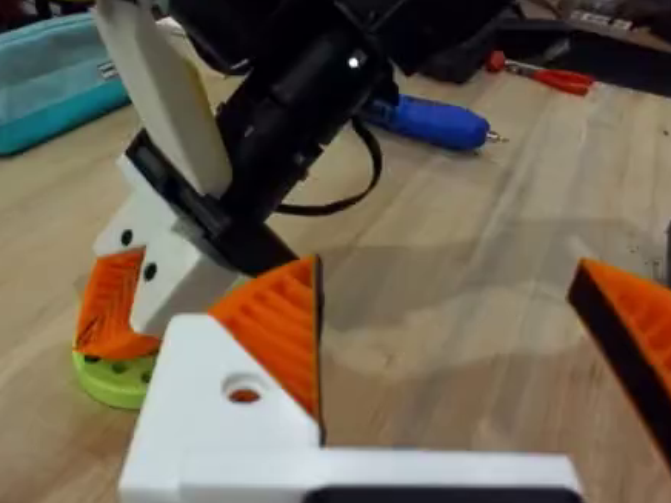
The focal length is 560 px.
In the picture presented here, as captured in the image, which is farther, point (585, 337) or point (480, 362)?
point (585, 337)

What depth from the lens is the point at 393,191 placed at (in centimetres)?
56.0

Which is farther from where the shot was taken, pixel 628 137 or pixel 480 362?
pixel 628 137

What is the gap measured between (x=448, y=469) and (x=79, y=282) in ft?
1.248

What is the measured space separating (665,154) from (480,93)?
0.808 ft

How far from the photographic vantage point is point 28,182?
1.665ft

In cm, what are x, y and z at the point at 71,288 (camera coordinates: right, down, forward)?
(-19.4, 2.7, 40.4)

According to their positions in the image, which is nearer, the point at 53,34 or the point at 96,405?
the point at 96,405

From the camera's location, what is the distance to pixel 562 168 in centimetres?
63.8

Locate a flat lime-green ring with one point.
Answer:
(116, 377)

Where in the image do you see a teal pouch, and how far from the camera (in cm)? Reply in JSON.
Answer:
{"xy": [28, 77], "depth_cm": 54.9}

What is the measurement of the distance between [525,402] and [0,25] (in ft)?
5.502

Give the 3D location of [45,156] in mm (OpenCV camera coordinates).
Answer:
(-288, -94, 545)

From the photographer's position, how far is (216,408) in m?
0.110

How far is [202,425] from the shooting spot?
106 millimetres

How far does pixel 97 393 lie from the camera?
1.059ft

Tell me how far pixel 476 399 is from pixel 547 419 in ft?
0.146

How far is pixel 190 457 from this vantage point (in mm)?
96

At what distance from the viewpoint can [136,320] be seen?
0.289m
